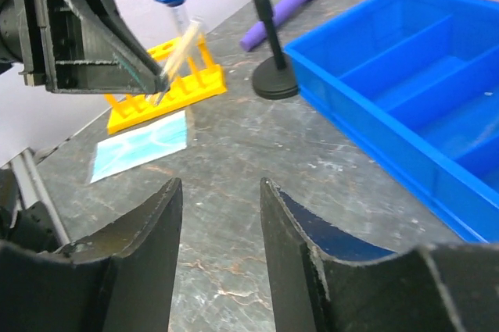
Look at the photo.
Would a small pan to the right move the blue divided tray at <427, 69> closer to the edge of the picture?
no
If a rail moved the gripper sideways until it reached the light-blue paper mask, would it carry the gripper left or right in the camera image?
left
